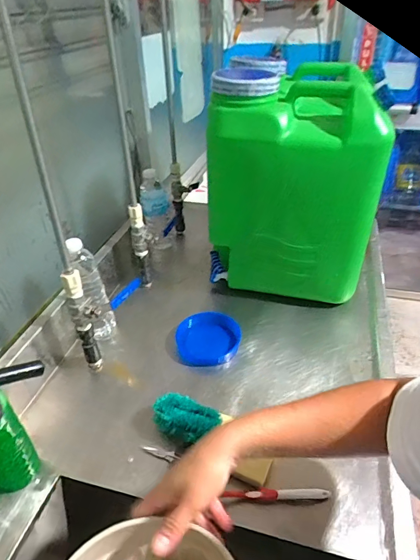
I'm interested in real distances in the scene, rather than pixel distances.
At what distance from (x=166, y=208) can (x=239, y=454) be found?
68.3 cm

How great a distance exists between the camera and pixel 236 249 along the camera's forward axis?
2.622ft

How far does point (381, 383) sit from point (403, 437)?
8.6 centimetres

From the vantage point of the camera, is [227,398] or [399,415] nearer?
[399,415]

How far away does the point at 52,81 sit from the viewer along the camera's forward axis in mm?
1201

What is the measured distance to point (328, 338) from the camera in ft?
2.56

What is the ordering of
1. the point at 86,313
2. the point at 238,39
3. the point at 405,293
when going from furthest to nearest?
the point at 405,293 → the point at 238,39 → the point at 86,313

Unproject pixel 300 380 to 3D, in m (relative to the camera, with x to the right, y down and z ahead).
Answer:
(0.160, 0.178, 0.699)

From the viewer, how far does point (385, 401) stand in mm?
427

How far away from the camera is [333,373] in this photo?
0.71 m

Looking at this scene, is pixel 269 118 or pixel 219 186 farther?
pixel 219 186

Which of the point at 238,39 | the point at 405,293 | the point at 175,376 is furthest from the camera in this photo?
the point at 405,293

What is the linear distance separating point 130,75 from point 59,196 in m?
0.40

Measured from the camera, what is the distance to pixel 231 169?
731 millimetres

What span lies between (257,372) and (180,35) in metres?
1.07

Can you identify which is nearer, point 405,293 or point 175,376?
point 175,376

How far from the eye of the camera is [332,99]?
70.4cm

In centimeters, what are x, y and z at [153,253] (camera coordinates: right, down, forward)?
(-14.5, -6.8, 102.2)

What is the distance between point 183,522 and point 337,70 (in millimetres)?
832

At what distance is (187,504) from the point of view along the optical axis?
1.220 feet

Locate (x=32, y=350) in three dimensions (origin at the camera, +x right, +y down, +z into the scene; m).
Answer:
(-0.296, 0.117, 0.662)

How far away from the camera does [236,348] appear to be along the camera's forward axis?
2.433 feet

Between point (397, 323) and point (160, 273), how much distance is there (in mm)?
1497
